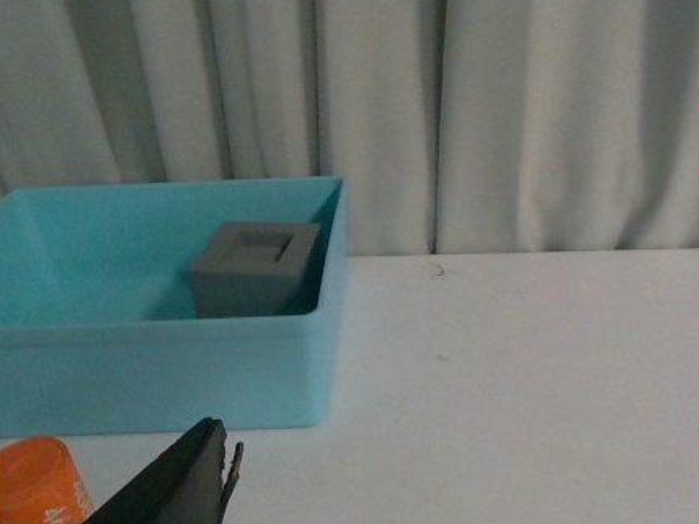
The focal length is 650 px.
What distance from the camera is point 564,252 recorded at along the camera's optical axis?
683 mm

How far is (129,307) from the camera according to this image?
649mm

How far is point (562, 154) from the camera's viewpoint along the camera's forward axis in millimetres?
631

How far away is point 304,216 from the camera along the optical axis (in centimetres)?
64.1

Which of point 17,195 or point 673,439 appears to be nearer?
point 673,439

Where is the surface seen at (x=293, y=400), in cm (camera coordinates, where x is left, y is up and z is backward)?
(3.9, -9.9, -46.5)

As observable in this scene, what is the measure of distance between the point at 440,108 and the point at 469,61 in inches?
2.21

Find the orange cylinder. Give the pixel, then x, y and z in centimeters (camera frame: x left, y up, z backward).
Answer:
(36, 505), at (16.0, -12.5, -34.4)

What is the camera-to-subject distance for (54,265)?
2.246 ft

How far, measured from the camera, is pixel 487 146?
0.613 meters

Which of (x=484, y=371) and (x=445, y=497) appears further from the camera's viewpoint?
(x=484, y=371)

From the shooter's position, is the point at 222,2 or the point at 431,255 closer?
the point at 222,2

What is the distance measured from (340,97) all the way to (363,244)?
0.165m

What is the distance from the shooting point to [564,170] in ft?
2.098

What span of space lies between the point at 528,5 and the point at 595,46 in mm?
82

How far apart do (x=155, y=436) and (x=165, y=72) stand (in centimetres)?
31.4

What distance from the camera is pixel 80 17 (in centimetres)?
60.4

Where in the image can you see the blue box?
(118, 369)

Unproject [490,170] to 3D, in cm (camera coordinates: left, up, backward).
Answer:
(-13.8, 8.9, -62.9)
